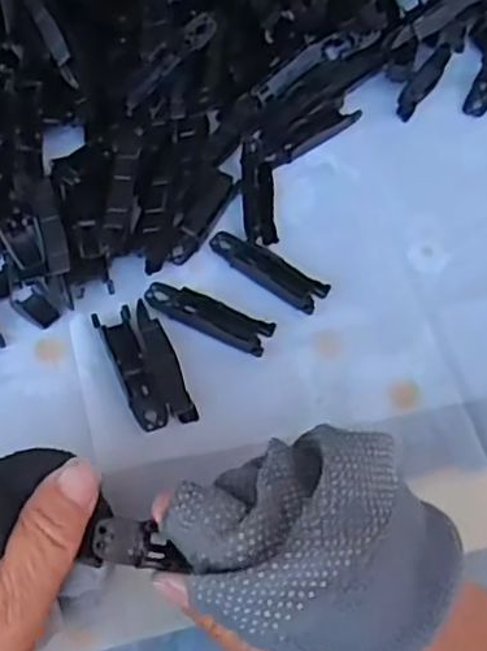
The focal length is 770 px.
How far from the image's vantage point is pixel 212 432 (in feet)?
1.167

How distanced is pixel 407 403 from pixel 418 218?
0.114 meters

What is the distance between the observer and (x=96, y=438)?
0.348 meters

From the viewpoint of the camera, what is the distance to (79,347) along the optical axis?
1.216ft

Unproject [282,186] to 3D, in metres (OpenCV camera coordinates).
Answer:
(0.020, -0.074, 0.436)

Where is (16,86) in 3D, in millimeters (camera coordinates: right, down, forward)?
(-117, -121, 405)

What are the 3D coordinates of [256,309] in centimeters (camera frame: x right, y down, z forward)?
(0.6, -0.7, 39.2)

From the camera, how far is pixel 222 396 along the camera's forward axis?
0.366 m

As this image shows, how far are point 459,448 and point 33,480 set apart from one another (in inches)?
8.36

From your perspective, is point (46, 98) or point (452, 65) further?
point (452, 65)

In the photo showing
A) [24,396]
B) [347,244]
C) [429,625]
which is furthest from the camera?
[347,244]

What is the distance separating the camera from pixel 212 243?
411 millimetres

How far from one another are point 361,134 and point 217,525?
0.297 m

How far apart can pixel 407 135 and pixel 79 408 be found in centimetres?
25.2

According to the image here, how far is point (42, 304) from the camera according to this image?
1.235 feet

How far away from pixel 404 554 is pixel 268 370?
0.148 metres

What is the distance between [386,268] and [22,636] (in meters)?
0.272

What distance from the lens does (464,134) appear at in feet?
1.567

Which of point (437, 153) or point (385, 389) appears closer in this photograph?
point (385, 389)

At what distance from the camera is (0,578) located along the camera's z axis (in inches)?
8.55

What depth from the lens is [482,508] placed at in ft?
1.166

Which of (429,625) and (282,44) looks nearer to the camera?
(429,625)

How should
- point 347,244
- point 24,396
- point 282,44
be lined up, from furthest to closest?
point 282,44, point 347,244, point 24,396
